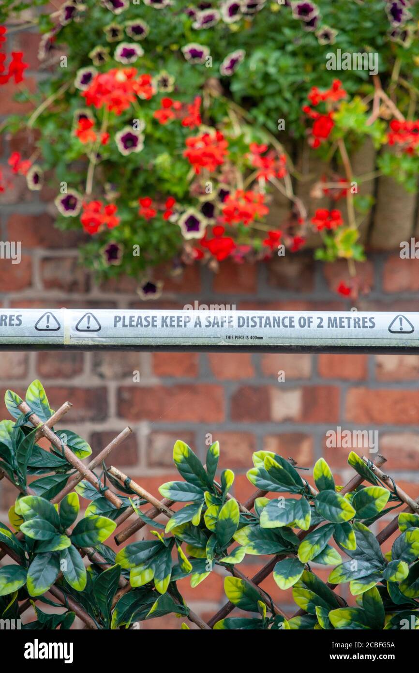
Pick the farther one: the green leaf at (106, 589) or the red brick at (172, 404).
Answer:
the red brick
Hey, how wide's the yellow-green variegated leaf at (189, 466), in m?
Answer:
about 0.026 m
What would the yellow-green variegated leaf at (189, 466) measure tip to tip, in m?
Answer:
about 0.061 m
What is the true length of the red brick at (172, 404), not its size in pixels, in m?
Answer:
about 0.224 m
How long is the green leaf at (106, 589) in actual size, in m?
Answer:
about 0.064 m
